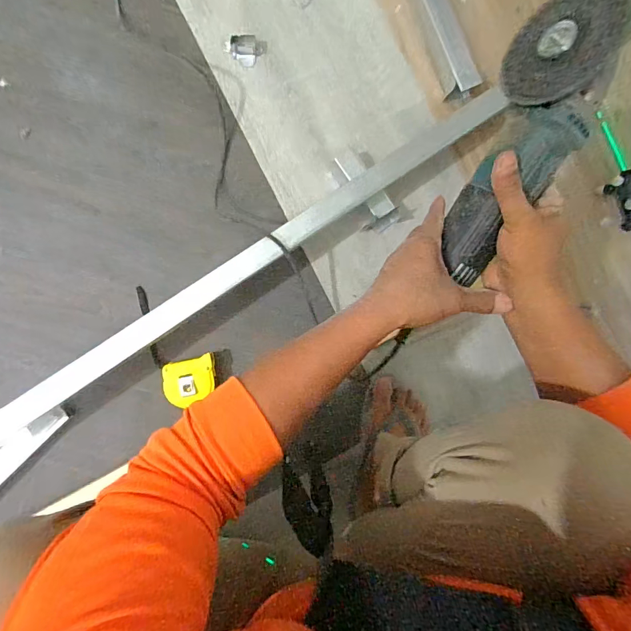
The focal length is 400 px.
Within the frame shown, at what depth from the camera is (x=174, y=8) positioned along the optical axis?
0.649 m

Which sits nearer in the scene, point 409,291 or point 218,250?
point 409,291

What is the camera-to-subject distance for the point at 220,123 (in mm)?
643

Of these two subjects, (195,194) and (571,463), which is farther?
(195,194)

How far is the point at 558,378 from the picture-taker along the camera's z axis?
1.264 ft

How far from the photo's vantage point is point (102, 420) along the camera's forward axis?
2.040 feet

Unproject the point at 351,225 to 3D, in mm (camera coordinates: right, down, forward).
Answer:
(59, -152, 679)

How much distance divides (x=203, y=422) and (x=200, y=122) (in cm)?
52.0

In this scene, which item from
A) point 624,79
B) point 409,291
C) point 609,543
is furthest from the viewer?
point 624,79

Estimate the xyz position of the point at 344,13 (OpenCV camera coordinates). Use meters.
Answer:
(0.047, -0.510, 0.682)

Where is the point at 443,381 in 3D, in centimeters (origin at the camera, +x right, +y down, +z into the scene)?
(22.3, 11.6, 70.6)

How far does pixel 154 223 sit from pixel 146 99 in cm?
19.4

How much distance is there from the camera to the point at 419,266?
1.212ft

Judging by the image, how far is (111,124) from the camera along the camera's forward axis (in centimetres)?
63.8

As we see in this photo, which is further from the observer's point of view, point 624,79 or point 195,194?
point 624,79

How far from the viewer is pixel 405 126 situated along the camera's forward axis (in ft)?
2.204

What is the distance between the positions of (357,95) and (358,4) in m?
0.157

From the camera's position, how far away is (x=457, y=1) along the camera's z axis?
0.723 metres

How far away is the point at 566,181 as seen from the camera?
0.721 meters

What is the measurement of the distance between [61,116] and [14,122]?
73mm

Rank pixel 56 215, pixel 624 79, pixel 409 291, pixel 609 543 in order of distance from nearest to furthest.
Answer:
pixel 609 543 < pixel 409 291 < pixel 56 215 < pixel 624 79

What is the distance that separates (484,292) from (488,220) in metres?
0.068

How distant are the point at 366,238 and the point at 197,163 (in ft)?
0.986
